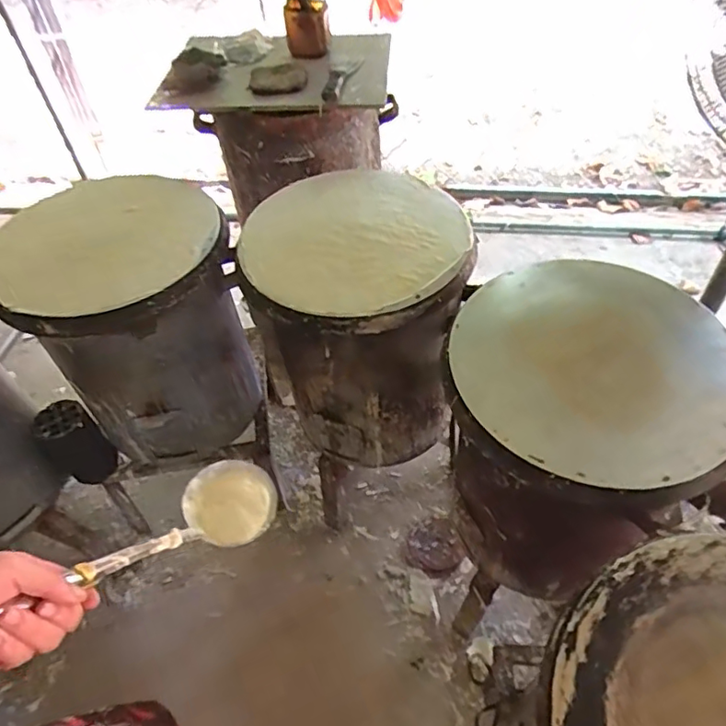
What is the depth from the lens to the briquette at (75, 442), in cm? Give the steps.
Opposite edges: (46, 406), (105, 481)
True span parallel to the image plane ~ 19.7 cm
Span in the image = sqrt((105 - 46)**2 + (481 - 406)**2) = 95 px
Focal length ~ 560 px
Depth = focal length * true span / span in the image = 560 * 19.7 / 95 = 116.1 cm
